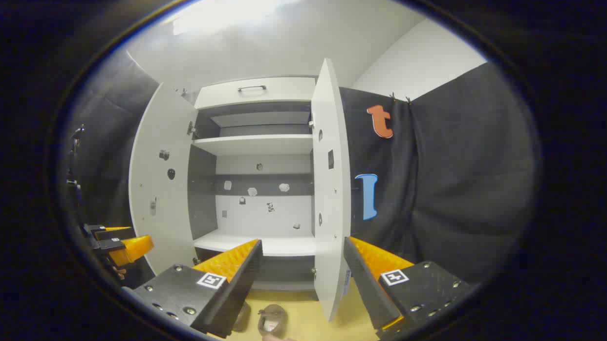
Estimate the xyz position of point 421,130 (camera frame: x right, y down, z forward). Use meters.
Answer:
(0.867, -0.347, 0.877)

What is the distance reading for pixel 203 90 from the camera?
0.506m

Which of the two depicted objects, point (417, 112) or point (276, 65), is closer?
point (417, 112)

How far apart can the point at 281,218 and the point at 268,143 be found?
41.9 centimetres

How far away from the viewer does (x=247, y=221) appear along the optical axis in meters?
0.719

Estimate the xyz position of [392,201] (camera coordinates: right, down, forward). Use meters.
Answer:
(0.574, 0.220, 0.879)

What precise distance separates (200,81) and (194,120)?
2035 mm

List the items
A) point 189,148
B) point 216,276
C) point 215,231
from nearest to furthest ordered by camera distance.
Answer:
point 216,276, point 189,148, point 215,231

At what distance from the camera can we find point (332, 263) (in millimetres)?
263

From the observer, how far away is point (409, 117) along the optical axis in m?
0.963

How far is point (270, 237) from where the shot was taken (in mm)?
642

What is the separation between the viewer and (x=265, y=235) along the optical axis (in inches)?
26.46

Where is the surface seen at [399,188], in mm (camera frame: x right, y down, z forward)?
(621, 128, 877)

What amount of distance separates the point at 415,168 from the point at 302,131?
836 millimetres

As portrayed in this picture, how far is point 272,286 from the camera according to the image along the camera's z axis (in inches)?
17.54

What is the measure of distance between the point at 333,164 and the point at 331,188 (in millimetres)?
55

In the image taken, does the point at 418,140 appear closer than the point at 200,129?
No

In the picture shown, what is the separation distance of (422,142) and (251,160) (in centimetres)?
113.8

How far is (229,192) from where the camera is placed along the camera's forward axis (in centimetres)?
73.1

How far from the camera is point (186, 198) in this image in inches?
17.64

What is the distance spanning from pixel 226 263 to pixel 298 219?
686mm

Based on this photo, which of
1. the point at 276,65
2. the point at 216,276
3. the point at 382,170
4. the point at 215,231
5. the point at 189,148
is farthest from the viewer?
the point at 276,65

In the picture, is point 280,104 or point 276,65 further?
point 276,65
